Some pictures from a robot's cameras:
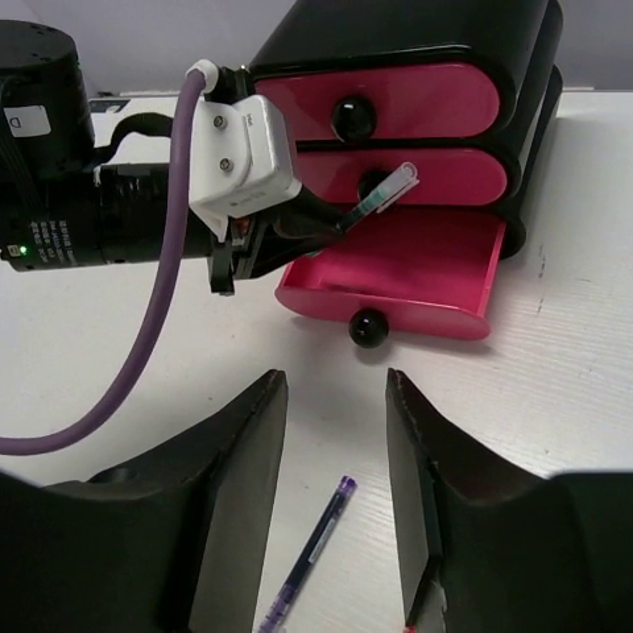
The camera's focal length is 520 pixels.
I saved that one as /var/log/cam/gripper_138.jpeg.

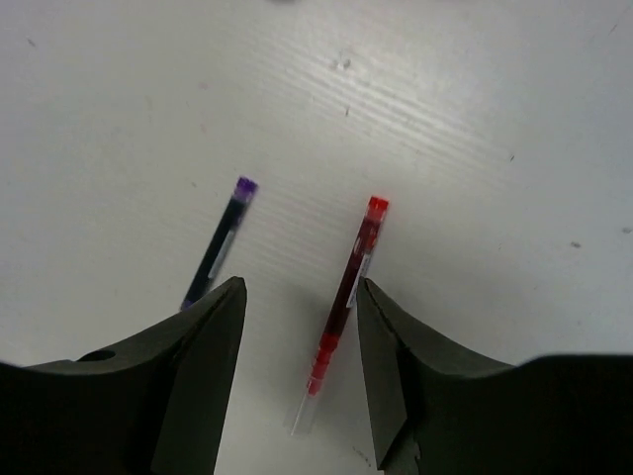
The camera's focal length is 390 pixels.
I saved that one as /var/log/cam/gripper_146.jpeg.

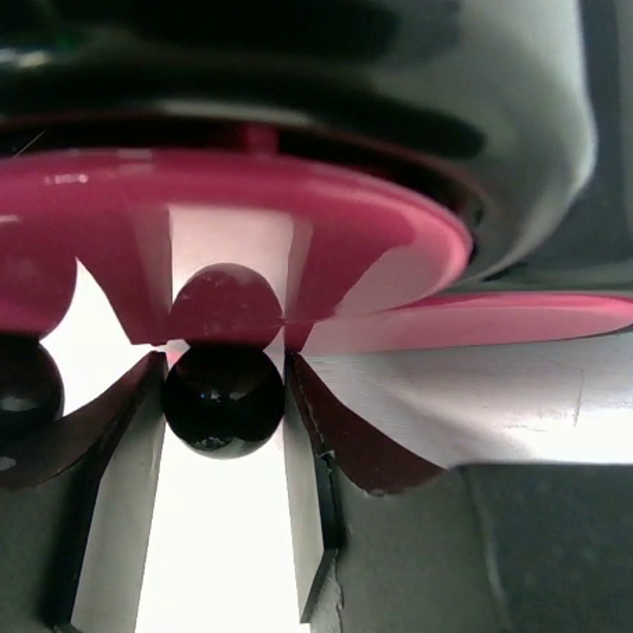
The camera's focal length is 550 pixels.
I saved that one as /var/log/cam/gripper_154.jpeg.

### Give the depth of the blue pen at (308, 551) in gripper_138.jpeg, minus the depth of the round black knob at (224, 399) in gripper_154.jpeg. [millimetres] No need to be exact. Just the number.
207

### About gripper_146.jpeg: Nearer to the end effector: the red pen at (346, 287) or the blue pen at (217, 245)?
red pen

